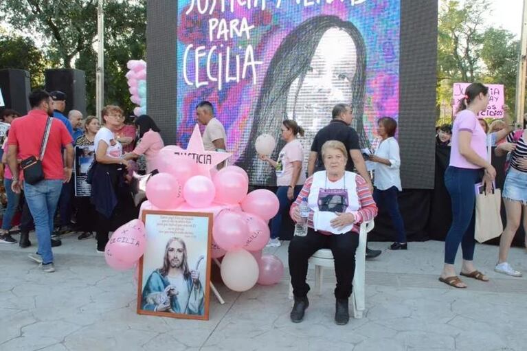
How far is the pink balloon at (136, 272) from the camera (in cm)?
375.6
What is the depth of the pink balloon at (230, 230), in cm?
344.3
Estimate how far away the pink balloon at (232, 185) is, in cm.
381.4
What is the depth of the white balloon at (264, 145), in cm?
566.4
